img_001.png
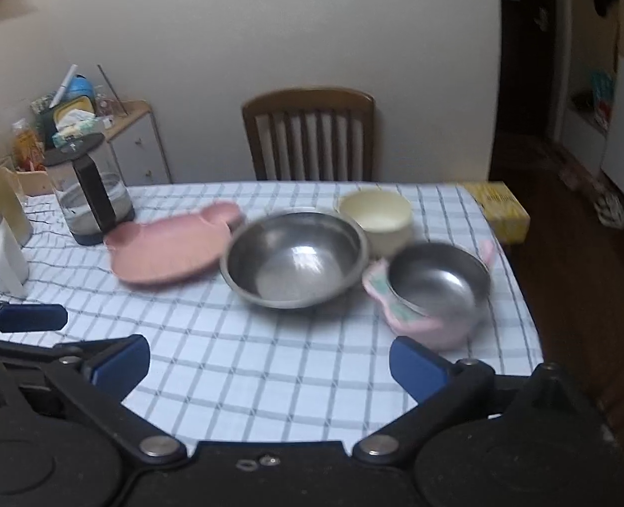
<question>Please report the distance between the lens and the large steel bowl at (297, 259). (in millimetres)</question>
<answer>538 millimeters</answer>
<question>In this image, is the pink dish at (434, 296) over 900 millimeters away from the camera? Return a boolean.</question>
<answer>false</answer>
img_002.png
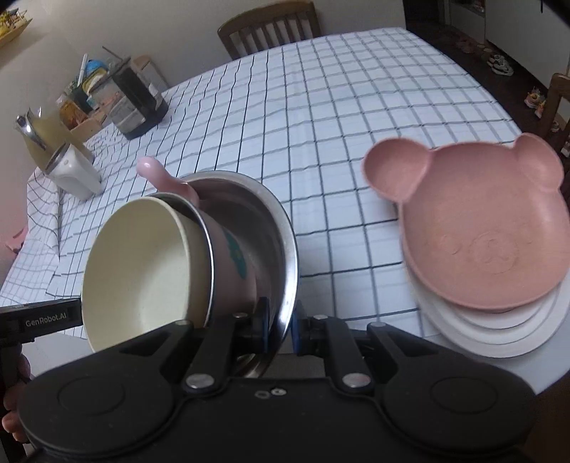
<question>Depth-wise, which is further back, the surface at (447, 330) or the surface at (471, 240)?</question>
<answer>the surface at (471, 240)</answer>
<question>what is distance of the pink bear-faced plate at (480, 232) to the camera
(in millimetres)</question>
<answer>195 millimeters</answer>
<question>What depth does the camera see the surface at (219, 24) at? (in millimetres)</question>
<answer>897 millimeters</answer>
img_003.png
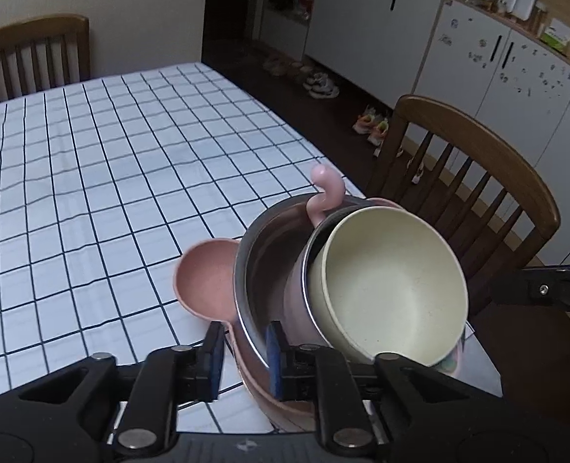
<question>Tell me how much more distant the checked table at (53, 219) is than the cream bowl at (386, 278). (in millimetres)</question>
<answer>87 millimeters</answer>
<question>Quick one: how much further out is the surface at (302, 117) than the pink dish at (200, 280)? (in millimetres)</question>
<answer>1901 millimeters</answer>
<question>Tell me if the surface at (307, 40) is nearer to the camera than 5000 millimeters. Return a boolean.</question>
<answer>true</answer>
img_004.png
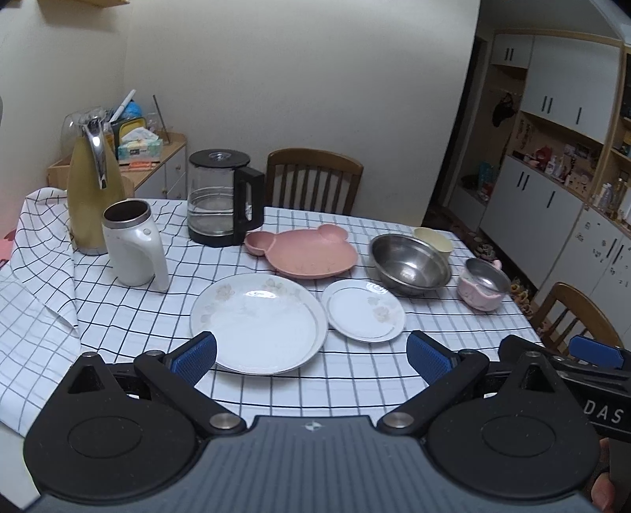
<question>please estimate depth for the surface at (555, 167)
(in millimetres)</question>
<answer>1853 millimeters</answer>
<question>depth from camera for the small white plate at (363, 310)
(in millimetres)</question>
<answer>512 millimeters</answer>
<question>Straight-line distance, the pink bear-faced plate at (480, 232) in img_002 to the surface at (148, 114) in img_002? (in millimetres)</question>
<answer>639 millimeters</answer>
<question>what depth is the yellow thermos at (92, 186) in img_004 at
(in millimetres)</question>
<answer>419 millimeters</answer>
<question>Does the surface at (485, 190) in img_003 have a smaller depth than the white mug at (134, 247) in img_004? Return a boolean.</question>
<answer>false</answer>
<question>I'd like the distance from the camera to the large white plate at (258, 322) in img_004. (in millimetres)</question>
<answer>446 millimeters</answer>
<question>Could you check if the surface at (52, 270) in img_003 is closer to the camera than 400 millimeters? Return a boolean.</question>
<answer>true</answer>
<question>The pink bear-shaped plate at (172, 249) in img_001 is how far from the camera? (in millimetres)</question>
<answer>577 millimeters</answer>
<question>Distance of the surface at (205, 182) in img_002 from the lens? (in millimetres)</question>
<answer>172 millimeters</answer>
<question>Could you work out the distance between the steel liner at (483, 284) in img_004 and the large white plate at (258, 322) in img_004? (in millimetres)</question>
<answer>435 millimeters</answer>
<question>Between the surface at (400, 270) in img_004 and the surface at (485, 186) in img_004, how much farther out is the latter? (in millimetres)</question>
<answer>1953 millimeters</answer>
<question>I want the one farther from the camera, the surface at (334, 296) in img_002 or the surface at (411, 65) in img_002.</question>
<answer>the surface at (411, 65) in img_002</answer>
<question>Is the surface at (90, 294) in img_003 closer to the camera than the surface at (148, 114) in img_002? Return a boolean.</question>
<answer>true</answer>
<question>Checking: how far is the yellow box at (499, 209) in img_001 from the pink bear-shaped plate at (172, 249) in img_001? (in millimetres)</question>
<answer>1095 millimeters</answer>
